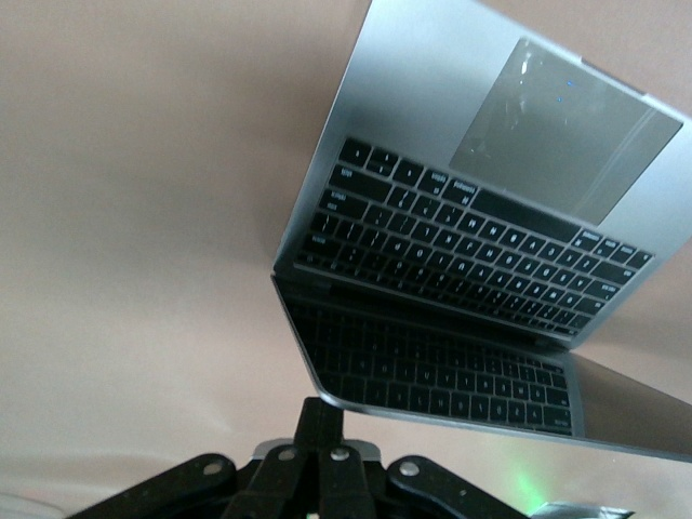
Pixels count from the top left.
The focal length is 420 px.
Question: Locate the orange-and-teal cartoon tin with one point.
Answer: not in frame

Question: Point to the lid, then give the depth in cm.
Answer: (434, 374), 23.9 centimeters

